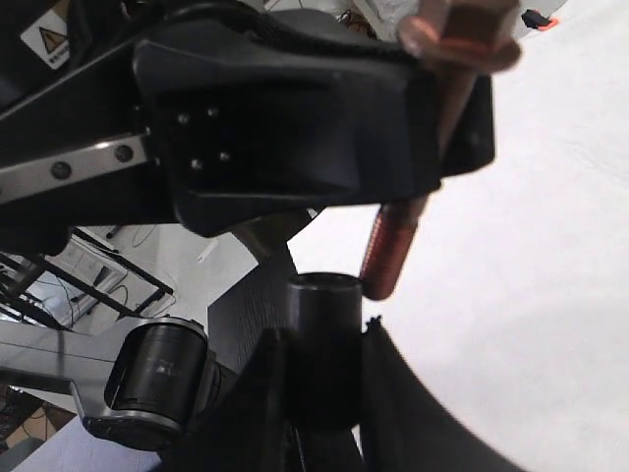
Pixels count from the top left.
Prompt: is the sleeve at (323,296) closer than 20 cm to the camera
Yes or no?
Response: Yes.

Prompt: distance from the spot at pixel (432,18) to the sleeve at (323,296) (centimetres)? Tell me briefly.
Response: About 5.7 cm, straight-line.

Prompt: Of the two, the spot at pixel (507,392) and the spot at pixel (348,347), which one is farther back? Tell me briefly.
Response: The spot at pixel (507,392) is the farther one.

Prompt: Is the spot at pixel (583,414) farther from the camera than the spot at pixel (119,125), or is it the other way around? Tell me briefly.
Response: The spot at pixel (583,414) sits farther back.

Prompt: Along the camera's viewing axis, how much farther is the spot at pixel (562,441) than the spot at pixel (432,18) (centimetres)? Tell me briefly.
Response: 23.9 cm more distance.

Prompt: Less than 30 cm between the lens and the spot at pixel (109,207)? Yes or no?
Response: Yes.

